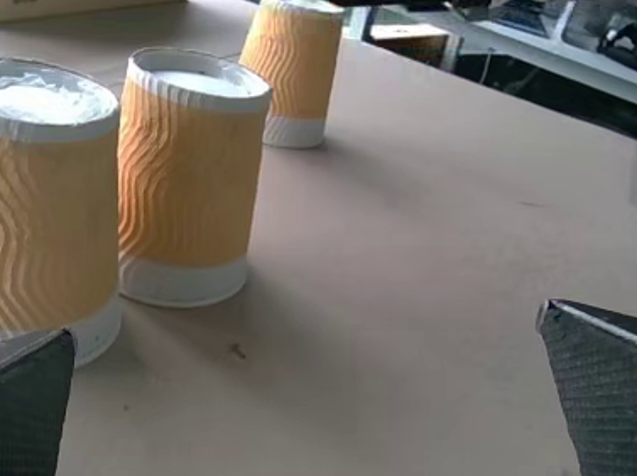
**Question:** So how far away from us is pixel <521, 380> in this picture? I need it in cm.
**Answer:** 28.5 cm

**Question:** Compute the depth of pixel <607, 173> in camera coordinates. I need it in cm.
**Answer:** 58.8 cm

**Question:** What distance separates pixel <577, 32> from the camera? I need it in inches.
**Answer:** 59.5 in

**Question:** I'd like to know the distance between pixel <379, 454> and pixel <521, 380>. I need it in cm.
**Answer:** 9.0 cm

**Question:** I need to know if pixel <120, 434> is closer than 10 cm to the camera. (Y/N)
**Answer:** N

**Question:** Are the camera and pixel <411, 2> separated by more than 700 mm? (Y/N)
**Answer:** N

